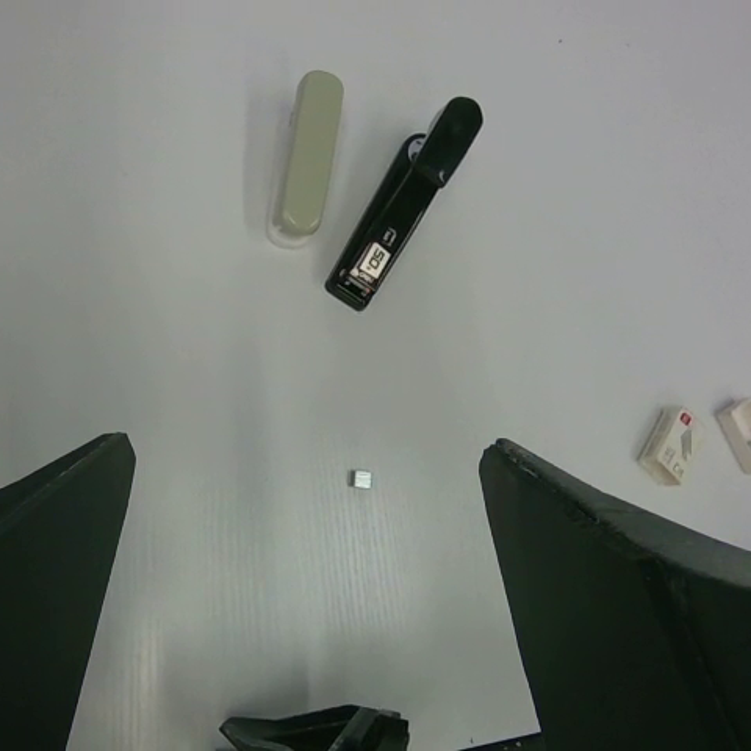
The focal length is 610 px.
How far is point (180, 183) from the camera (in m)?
0.398
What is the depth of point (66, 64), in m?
0.391
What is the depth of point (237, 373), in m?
0.385
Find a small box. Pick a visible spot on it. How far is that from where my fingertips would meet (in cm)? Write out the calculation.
Where the fingertips would meet: at (302, 455), depth ~ 14.9 cm
Small box: at (671, 446), depth ~ 45.4 cm
Forward = object depth - fingertip depth = 45.4 - 14.9 = 30.5 cm
Right of the fingertips ~ 27.8 cm
Down from the fingertips ~ 3.3 cm
Distance = sqrt(forward**2 + right**2 + down**2) = sqrt(30.5**2 + 27.8**2 + 3.3**2) = 41.4 cm
